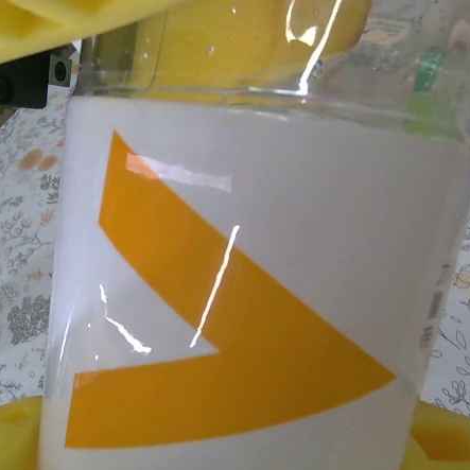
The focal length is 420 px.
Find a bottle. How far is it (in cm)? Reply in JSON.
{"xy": [271, 177], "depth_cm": 4.5}
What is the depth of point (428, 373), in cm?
24.6
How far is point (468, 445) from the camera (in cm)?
6.5
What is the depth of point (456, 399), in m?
0.23
